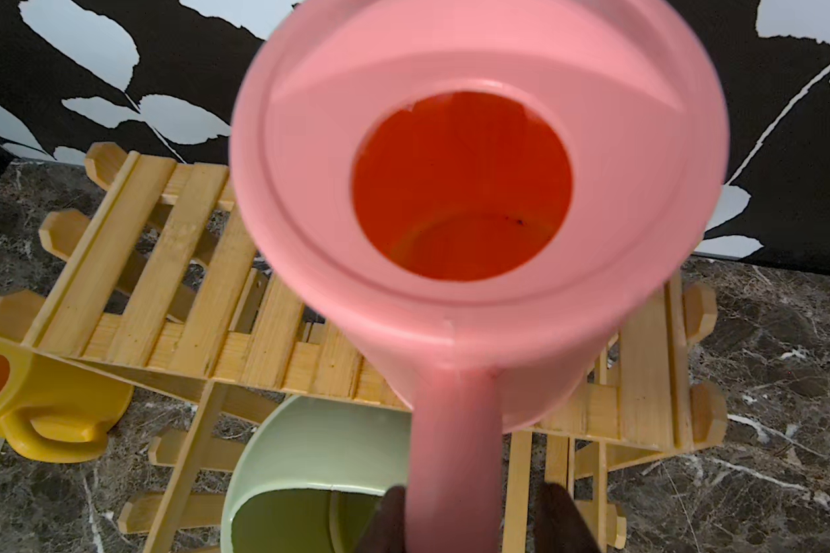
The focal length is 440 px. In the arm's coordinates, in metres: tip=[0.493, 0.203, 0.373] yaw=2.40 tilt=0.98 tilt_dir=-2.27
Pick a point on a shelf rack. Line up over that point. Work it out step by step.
Shelf rack: pixel (185, 308)
Going straight down, the gripper lands at: (472, 500)
Offset right in the picture ≈ -0.143 m
Offset up in the picture ≈ 0.078 m
Picture right, in the arm's axes = (cos(yaw), sin(yaw)) = (cos(2.40), sin(2.40)) = (-0.737, 0.675)
Picture up, in the arm's axes = (-sin(yaw), cos(yaw)) = (-0.675, -0.737)
Move = offset right × picture right + offset up × picture up = -0.143 × (-0.737, 0.675) + 0.078 × (-0.675, -0.737) = (0.053, -0.154) m
Goal = tip + move = (0.493, 0.203) + (0.053, -0.154) = (0.546, 0.049) m
Length of the move = √(0.053² + (-0.154)²) = 0.163 m
Lined up to begin with (within 0.02 m)? 0.163 ≥ 0.02, so no
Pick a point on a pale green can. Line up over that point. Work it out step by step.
Pale green can: pixel (282, 526)
Going straight down, the gripper lands at: (472, 500)
Offset right in the picture ≈ -0.109 m
Offset up in the picture ≈ -0.007 m
Picture right, in the arm's axes = (cos(yaw), sin(yaw)) = (cos(2.40), sin(2.40)) = (-0.737, 0.675)
Picture up, in the arm's axes = (-sin(yaw), cos(yaw)) = (-0.675, -0.737)
Move = offset right × picture right + offset up × picture up = -0.109 × (-0.737, 0.675) + (-0.007) × (-0.675, -0.737) = (0.085, -0.068) m
Goal = tip + move = (0.493, 0.203) + (0.085, -0.068) = (0.578, 0.135) m
Length of the move = √(0.085² + (-0.068)²) = 0.109 m
Lined up to begin with (within 0.02 m)? 0.109 ≥ 0.02, so no
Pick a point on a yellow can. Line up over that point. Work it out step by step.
Yellow can: pixel (14, 387)
Going straight down, the gripper lands at: (472, 500)
Offset right in the picture ≈ -0.376 m
Offset up in the picture ≈ 0.079 m
Picture right, in the arm's axes = (cos(yaw), sin(yaw)) = (cos(2.40), sin(2.40)) = (-0.737, 0.675)
Picture up, in the arm's axes = (-sin(yaw), cos(yaw)) = (-0.675, -0.737)
Move = offset right × picture right + offset up × picture up = -0.376 × (-0.737, 0.675) + 0.079 × (-0.675, -0.737) = (0.224, -0.312) m
Goal = tip + move = (0.493, 0.203) + (0.224, -0.312) = (0.717, -0.109) m
Length of the move = √(0.224² + (-0.312)²) = 0.384 m
Lined up to begin with (within 0.02 m)? 0.384 ≥ 0.02, so no
